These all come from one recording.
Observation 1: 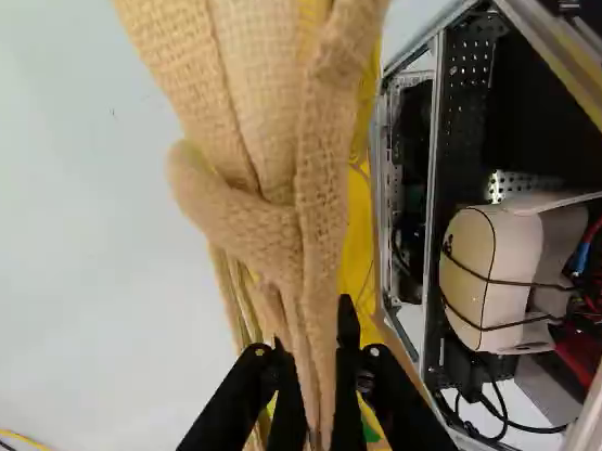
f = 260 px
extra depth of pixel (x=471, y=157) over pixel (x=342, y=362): 191 mm
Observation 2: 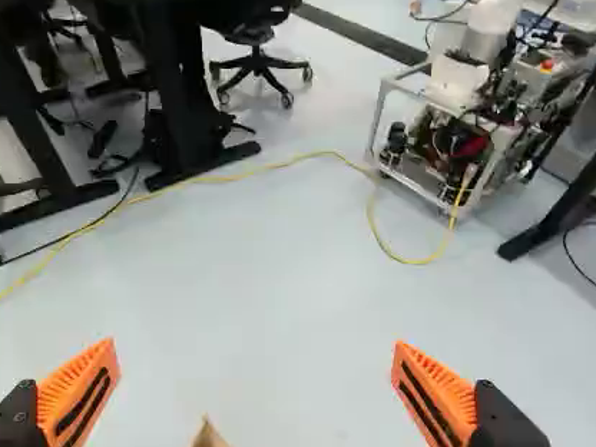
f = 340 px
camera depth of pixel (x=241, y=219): 1369 mm
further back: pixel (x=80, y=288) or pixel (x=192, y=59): Pixel (x=192, y=59)
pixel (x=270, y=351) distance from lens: 967 mm
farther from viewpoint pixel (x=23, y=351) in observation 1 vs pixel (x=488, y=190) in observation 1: Pixel (x=23, y=351) in observation 1
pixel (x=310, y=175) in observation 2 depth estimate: 1587 mm
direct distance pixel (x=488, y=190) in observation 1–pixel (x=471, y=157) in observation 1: 48 mm
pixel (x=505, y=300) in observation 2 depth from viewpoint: 1129 mm
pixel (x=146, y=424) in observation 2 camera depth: 790 mm
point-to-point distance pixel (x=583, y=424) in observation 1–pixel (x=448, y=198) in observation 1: 244 mm
